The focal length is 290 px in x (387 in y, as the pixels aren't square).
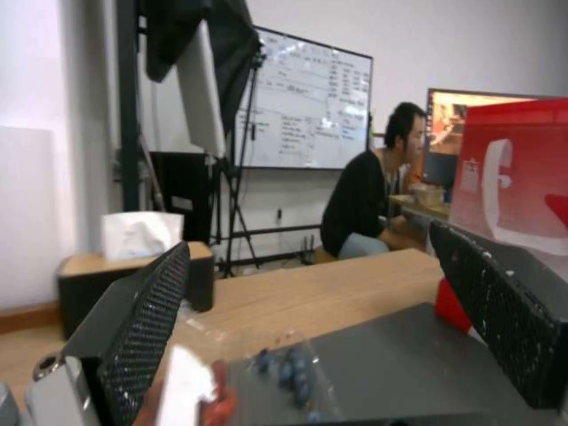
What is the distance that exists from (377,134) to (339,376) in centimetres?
298.0

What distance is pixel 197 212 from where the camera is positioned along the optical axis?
229.0 centimetres

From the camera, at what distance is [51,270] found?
0.46m

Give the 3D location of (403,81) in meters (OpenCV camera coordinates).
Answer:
(1.324, -1.115, 3.182)

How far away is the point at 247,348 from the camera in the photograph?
1.399 ft

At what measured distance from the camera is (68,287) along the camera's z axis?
1.308ft

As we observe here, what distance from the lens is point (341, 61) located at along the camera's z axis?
2.71 metres

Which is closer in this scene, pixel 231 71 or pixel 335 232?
pixel 231 71

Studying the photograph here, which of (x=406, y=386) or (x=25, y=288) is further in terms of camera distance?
(x=25, y=288)

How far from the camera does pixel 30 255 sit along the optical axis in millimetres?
441

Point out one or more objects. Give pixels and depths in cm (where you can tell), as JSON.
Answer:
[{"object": "tissue box", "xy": [136, 266]}, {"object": "container", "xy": [278, 372], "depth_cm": 37.8}]

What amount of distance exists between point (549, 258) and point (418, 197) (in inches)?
48.94

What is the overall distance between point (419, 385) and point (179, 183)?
2253 millimetres

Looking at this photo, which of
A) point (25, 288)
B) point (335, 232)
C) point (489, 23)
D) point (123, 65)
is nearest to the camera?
point (25, 288)

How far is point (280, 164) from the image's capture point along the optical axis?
8.472 feet

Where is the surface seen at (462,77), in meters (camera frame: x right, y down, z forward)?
(2.244, -1.297, 3.594)

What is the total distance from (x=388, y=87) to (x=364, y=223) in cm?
183.8

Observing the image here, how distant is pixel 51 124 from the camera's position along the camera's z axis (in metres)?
0.45
